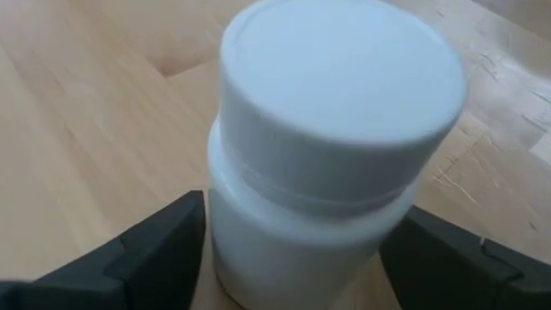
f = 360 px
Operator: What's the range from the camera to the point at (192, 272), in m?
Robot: 0.087 m
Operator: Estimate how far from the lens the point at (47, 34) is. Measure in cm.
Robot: 17.6 cm
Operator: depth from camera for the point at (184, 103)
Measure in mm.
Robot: 151 mm
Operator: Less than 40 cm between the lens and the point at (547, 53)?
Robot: yes
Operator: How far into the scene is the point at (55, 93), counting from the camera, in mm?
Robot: 148 mm
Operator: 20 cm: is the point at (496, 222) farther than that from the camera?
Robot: no
